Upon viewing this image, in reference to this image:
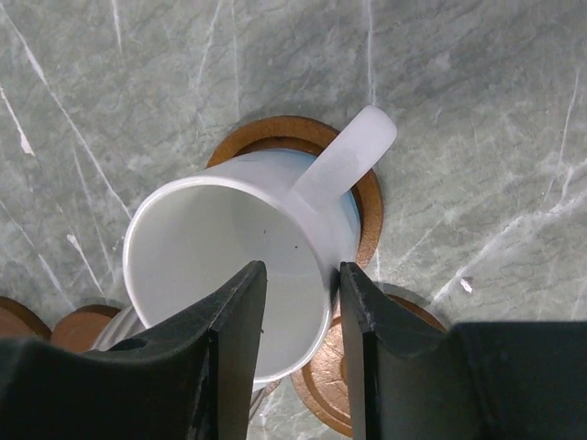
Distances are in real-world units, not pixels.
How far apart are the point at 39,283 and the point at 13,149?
108 mm

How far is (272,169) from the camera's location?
162 mm

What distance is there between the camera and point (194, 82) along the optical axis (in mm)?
234

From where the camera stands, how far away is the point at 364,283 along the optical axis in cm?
11.4

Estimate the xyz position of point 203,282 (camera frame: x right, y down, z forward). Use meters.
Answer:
(-0.044, 0.031, 0.199)

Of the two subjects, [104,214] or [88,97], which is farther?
[104,214]

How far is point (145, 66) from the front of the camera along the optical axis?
0.240m

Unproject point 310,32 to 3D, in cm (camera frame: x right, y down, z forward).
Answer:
(0.9, -9.7, 20.5)

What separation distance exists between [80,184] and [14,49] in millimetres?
93

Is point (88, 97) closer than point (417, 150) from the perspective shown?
No

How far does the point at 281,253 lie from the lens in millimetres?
231

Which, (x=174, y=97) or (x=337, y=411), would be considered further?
(x=337, y=411)

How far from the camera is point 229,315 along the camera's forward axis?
9.2cm

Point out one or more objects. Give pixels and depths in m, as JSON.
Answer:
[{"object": "coaster", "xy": [289, 128], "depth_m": 0.214}, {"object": "white mug", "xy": [214, 243], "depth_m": 0.211}]

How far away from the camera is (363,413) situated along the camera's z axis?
75 millimetres

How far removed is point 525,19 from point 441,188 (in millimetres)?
87

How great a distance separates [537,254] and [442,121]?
0.088 metres

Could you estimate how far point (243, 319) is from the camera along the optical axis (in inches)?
4.20
